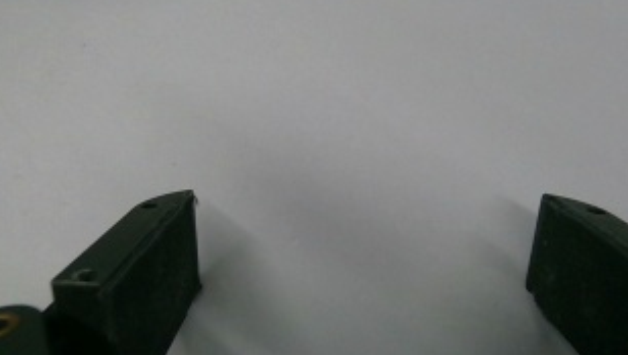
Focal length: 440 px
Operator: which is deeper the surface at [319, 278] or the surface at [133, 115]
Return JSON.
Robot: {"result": "surface at [133, 115]"}
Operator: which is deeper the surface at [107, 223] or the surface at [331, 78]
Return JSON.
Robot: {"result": "surface at [331, 78]"}
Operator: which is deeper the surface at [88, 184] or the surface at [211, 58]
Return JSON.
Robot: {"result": "surface at [211, 58]"}
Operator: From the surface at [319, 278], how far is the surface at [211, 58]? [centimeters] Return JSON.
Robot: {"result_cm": 7.6}
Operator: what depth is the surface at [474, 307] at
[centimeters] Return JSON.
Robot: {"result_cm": 9.9}
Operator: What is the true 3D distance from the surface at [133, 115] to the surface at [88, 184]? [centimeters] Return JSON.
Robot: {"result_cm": 2.3}
